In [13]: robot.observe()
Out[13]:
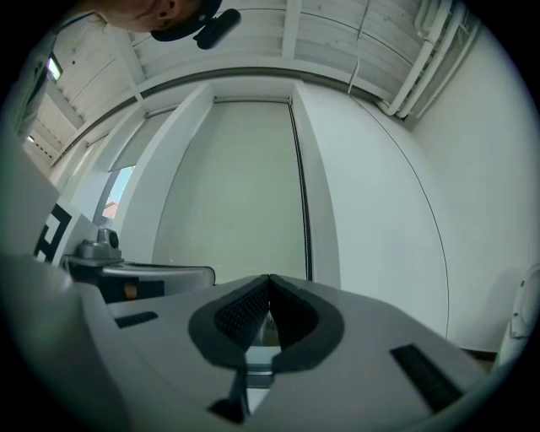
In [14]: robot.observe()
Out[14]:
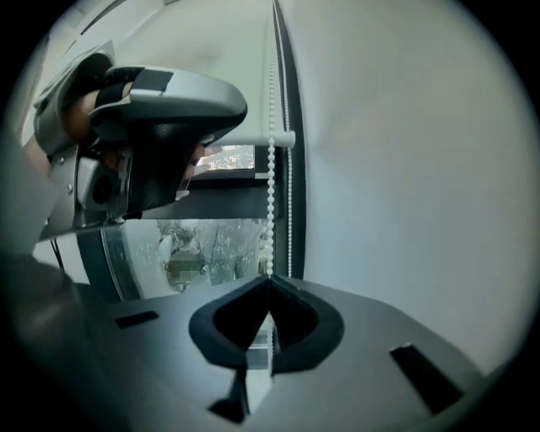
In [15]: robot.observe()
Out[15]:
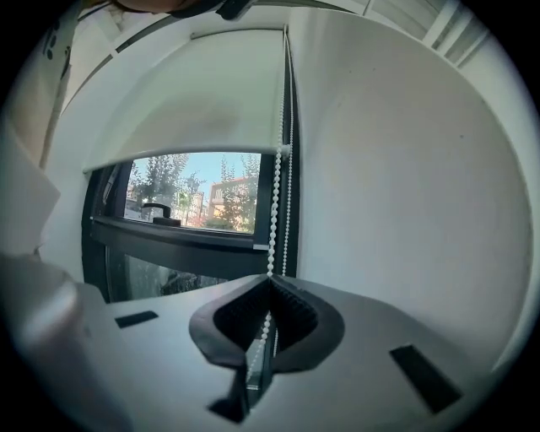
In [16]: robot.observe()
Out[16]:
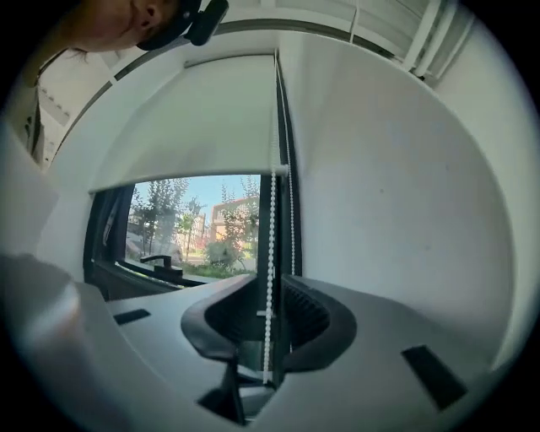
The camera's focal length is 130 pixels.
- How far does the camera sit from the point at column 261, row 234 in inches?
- Roughly 10.5 inches.
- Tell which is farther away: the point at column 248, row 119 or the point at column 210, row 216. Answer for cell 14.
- The more distant is the point at column 210, row 216.
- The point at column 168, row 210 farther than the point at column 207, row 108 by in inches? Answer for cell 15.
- by 5.1 inches
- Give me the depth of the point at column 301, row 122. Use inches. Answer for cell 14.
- It's about 7.0 inches away.
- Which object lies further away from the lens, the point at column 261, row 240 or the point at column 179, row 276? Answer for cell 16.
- The farther one is the point at column 179, row 276.
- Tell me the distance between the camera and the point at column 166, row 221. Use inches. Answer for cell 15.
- Close to 13.3 inches.
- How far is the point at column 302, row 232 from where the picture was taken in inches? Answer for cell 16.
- Somewhere near 8.7 inches.
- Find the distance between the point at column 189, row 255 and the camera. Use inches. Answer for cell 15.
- Estimated at 9.9 inches.
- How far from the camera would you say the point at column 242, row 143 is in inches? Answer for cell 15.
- Around 8.7 inches.
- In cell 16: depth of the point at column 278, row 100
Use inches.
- I'd say 13.4 inches.
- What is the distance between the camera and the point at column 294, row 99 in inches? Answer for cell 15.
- I'd estimate 10.3 inches.
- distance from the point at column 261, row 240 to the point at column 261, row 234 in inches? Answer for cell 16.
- About 0.6 inches.
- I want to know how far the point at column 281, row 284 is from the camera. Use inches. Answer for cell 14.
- Close to 3.4 inches.
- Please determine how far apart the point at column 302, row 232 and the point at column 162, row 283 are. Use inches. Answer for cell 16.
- Straight line: 14.4 inches.
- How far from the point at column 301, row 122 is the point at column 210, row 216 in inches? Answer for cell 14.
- They're about 9.3 inches apart.
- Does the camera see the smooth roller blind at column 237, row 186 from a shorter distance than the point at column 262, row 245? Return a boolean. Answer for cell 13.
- False
